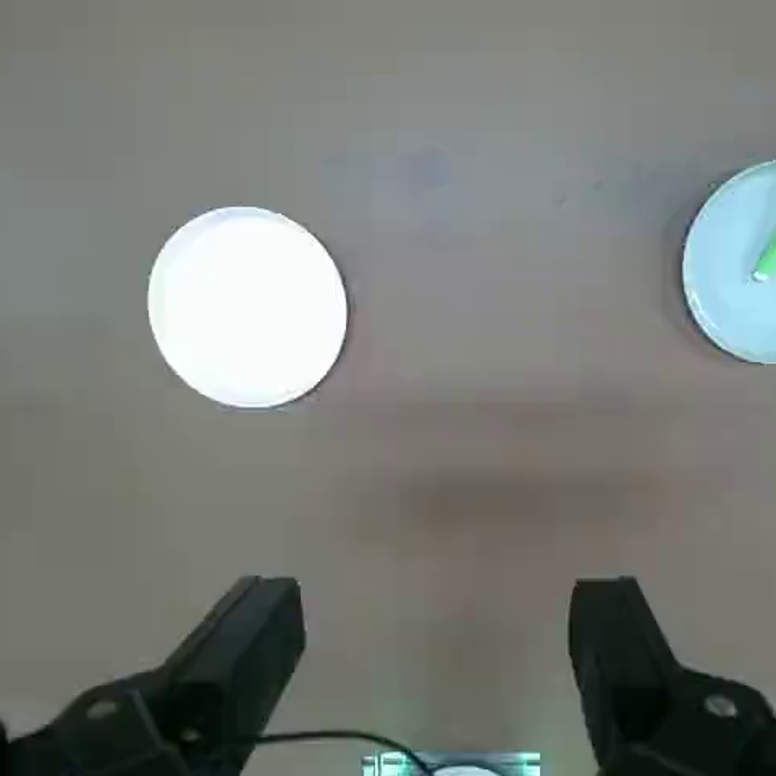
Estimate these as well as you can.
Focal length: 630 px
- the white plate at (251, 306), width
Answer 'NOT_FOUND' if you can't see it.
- 7.3 in
